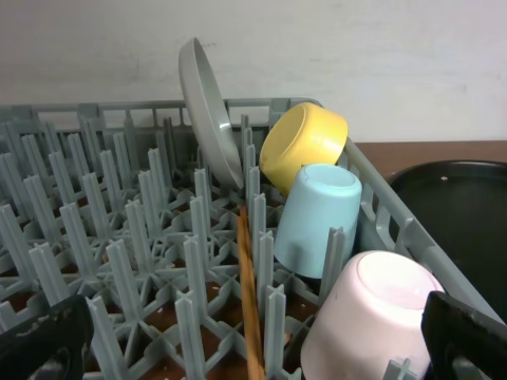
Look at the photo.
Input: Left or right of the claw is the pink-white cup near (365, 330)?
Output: right
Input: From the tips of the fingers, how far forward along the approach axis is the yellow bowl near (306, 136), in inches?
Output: around 11.2 in
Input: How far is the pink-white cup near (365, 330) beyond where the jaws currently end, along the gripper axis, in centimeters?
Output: around 5.8 cm
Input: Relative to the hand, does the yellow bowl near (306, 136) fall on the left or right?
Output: right
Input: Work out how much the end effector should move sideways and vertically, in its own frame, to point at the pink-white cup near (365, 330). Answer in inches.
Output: right 2.2 in / down 2.9 in
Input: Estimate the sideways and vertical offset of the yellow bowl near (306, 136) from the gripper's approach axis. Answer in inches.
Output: right 2.0 in / down 1.5 in
